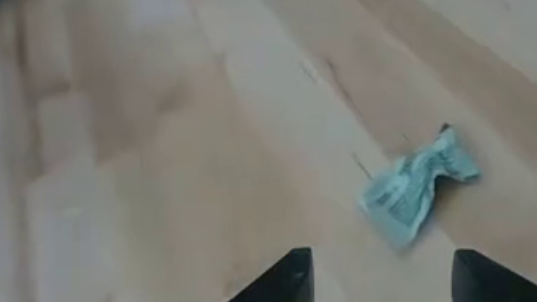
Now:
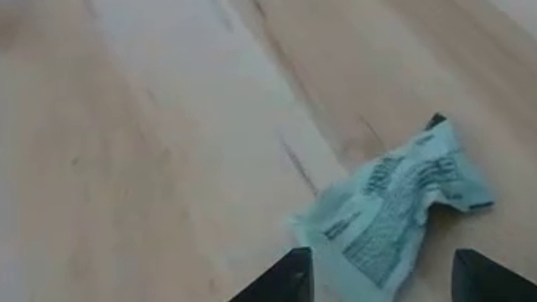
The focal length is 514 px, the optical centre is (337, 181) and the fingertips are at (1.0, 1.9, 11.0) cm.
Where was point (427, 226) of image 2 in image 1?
[435, 190]
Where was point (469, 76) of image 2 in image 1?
[468, 96]
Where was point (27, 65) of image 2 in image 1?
[192, 119]
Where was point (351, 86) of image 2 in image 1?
[391, 111]
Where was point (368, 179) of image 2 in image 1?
[401, 166]
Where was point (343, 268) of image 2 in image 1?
[387, 219]
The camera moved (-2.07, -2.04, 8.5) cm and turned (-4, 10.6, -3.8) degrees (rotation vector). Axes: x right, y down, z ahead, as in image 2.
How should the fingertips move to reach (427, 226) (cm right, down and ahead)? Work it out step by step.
Match in image 1: (435, 190)
Lens distortion: small
Without the rotation = (435, 190) rotated by (4, -10.6, 3.8) degrees = (339, 157)
Parallax in x = 339 − 427 = -88 px
Pixels from centre = 339 − 337 = 2 px
Depth = (focal length × move right − pixels from centre × move ahead) / parallax = (514 × (-2.07) − 2 × 8.5) / (-88) = (-1063.98 − 17) / (-88) = -1080.98 / (-88) = 12.3 cm
Right of the camera = (x − centre x) × depth / focal length = (427 − 337) × 12.3 / 514 = 2.2 cm
Down from the camera = (y − centre y) × depth / focal length = (226 − 181) × 12.3 / 514 = 1.1 cm
Offset = (right, down, depth) − fingertips = (2.2, 1.1, 12.3) − (1.0, 1.9, 11.0) = (1.2, -0.8, 1.3) cm
Between the fingers? no
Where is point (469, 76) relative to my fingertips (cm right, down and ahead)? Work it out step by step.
Match in image 1: (468, 96)
Lens distortion: small
Without the rotation = (468, 96) rotated by (4, -10.6, 3.8) degrees = (378, 67)
Parallax in x = 378 − 469 = -91 px
Pixels from centre = 378 − 337 = 41 px
Depth = (focal length × move right − pixels from centre × move ahead) / parallax = (514 × (-2.07) − 41 × 8.5) / (-91) = (-1063.98 − 348.5) / (-91) = -1412.48 / (-91) = 15.5 cm
Right of the camera = (x − centre x) × depth / focal length = (469 − 337) × 15.5 / 514 = 4.0 cm
Down from the camera = (y − centre y) × depth / focal length = (76 − 181) × 15.5 / 514 = -3.2 cm
Offset = (right, down, depth) − fingertips = (4.0, -3.2, 15.5) − (1.0, 1.9, 11.0) = (3.0, -5.1, 4.5) cm
Between the fingers? no
